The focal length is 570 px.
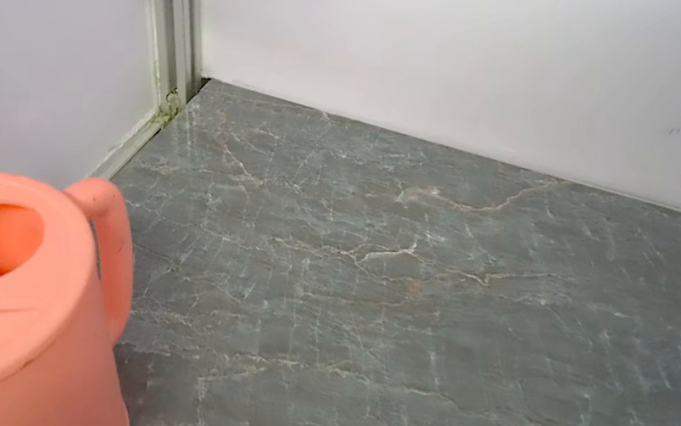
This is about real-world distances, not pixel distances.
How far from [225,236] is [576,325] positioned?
21.6 cm

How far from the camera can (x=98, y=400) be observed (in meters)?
0.21

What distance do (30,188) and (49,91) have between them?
0.680 feet

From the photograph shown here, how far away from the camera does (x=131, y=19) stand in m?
0.45

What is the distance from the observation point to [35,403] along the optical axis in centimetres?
16.8

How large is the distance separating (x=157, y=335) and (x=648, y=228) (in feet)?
1.12

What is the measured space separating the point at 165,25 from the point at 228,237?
0.22 metres

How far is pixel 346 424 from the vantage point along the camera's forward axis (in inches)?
11.29

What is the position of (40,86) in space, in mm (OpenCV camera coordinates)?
(-207, -82, 365)

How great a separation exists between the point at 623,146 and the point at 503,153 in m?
0.08

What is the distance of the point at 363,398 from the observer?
0.982 feet

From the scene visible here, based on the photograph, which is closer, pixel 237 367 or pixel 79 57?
pixel 237 367

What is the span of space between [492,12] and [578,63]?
7.0 cm

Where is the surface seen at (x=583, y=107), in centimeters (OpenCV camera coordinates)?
(17.3, -7.3, 45.7)

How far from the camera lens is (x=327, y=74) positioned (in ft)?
1.64

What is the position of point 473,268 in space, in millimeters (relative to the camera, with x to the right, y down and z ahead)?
(80, 33, 382)

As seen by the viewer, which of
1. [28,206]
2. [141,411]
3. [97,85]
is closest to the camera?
[28,206]

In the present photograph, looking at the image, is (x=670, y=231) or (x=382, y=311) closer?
(x=382, y=311)

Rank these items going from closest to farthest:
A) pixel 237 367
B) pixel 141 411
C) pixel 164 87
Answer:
pixel 141 411, pixel 237 367, pixel 164 87

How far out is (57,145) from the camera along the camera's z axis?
0.40 metres

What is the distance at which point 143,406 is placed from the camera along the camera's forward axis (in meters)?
0.27

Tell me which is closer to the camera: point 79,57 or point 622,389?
point 622,389

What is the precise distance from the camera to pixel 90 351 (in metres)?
0.19
